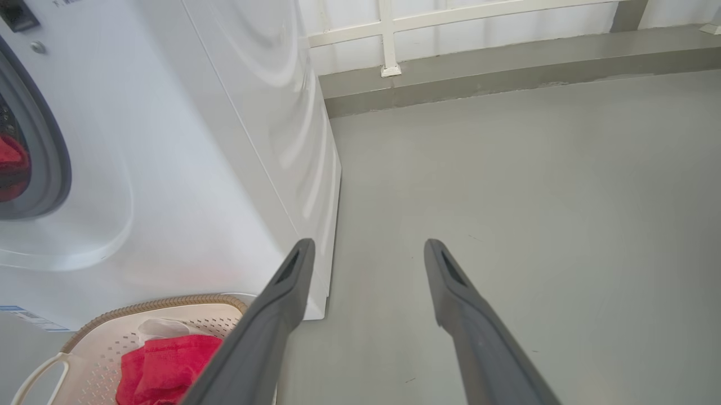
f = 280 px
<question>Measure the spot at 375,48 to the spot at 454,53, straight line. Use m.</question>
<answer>roughly 0.333 metres</answer>
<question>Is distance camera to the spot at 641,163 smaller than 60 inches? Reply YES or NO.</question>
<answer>YES</answer>
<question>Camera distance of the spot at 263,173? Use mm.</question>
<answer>roughly 295 millimetres</answer>
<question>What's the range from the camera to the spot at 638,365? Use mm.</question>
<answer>roughly 337 millimetres</answer>
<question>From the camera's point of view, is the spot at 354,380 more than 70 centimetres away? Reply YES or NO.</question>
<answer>NO</answer>
